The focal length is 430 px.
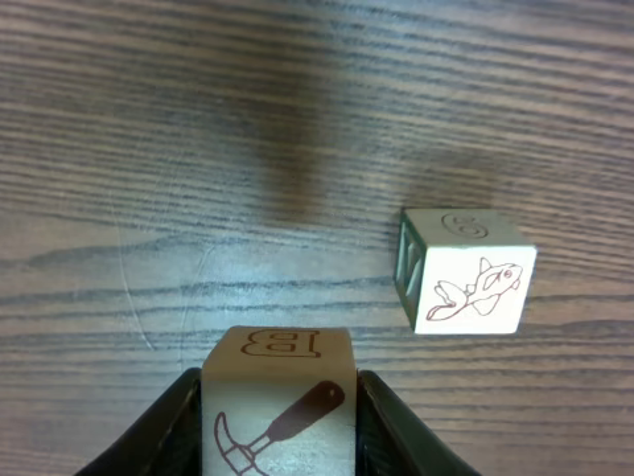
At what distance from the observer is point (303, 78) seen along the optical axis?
5.03 inches

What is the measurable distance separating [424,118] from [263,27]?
0.055 m

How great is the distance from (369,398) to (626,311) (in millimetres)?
140

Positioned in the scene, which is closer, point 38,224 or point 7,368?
point 38,224

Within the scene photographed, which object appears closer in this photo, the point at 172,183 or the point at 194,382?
the point at 194,382

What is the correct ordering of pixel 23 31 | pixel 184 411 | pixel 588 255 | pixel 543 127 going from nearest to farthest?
pixel 184 411, pixel 23 31, pixel 543 127, pixel 588 255

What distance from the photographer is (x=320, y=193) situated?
0.469 feet

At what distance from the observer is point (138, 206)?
5.54 inches

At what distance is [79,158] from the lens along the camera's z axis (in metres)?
0.133

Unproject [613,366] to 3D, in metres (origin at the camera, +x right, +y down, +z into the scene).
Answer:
(0.118, 0.052, 0.182)

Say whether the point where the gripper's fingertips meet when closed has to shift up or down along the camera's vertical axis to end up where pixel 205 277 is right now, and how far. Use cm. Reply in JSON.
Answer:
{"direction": "up", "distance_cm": 2.0}

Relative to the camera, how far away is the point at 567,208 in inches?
5.94

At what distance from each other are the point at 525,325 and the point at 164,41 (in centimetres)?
16.1

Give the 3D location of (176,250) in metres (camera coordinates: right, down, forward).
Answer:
(-0.050, 0.004, 0.148)

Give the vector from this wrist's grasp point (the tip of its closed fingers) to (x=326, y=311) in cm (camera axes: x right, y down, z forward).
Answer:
(1.2, -0.7, 6.8)

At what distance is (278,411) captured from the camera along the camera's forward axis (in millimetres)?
82

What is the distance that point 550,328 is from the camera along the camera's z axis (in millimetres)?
172

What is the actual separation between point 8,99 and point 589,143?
182mm

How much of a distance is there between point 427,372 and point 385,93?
111 millimetres

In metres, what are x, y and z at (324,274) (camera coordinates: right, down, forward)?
(0.002, 0.013, 0.156)

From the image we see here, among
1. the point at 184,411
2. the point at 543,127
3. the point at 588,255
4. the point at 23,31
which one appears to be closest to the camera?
the point at 184,411

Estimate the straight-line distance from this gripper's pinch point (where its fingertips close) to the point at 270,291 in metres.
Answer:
0.065

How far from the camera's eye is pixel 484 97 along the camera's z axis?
13.4 cm

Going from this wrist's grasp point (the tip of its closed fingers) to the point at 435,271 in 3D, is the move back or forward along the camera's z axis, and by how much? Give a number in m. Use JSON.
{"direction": "forward", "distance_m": 0.028}

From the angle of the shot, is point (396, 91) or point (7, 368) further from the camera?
point (7, 368)

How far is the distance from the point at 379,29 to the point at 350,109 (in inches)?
0.91

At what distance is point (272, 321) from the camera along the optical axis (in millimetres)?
163
